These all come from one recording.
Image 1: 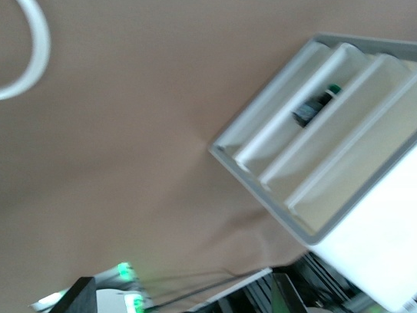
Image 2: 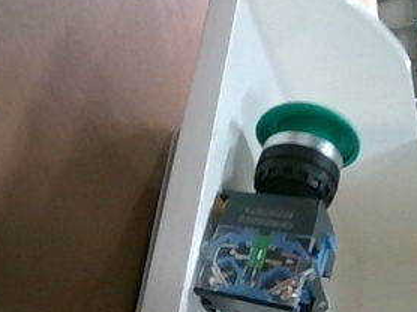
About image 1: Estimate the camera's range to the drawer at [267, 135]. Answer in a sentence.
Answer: The depth is 485mm.
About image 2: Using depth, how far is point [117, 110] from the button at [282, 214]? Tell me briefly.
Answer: Approximately 123mm.
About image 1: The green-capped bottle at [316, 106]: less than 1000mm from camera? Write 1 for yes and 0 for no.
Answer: 1
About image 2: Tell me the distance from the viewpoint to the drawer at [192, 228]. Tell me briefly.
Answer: Estimated at 195mm.
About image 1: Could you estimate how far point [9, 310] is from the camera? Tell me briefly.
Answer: Estimated at 550mm.
